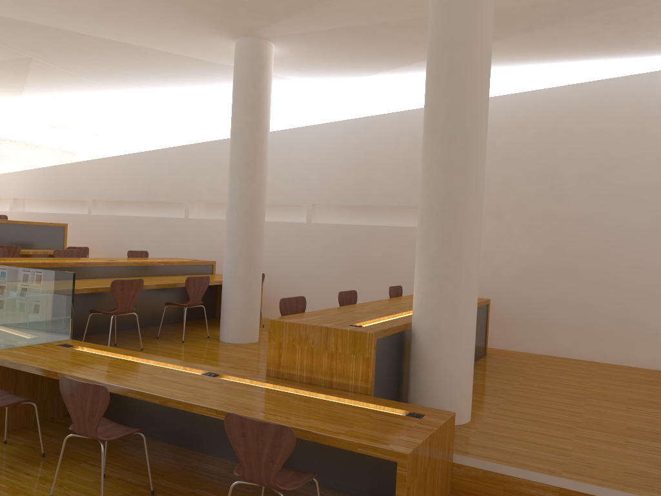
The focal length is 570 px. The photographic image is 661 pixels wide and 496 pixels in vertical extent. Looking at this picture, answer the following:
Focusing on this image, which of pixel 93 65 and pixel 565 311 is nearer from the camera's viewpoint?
pixel 565 311

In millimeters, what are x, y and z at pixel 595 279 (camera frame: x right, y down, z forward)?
(2868, 339, 6196)

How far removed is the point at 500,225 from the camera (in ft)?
21.9

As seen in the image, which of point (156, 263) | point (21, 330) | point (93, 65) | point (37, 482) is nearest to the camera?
point (37, 482)

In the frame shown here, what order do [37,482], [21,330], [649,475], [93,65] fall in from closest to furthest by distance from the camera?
[649,475] → [37,482] → [21,330] → [93,65]

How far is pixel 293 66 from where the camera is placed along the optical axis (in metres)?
7.01

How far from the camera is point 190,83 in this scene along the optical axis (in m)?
8.16

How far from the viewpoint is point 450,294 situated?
3.68 metres

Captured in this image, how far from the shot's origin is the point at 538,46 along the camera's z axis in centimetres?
575

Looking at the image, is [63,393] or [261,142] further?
[261,142]

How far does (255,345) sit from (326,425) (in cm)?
333

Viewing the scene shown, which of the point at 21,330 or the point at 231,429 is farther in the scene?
the point at 21,330

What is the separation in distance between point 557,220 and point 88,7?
5437 mm

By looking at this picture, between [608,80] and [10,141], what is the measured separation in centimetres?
1053

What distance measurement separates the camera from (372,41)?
590 cm

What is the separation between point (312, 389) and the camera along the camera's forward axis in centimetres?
350

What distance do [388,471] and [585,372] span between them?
3103mm

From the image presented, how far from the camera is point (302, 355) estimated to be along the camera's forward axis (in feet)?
12.0

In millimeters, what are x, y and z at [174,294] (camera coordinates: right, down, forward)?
(-1962, 581, 7203)

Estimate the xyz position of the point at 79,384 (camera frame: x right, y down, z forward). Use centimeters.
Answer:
(-135, 73, 306)

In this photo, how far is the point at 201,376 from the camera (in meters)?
3.66

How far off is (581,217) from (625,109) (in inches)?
48.1

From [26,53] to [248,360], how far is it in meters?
5.31
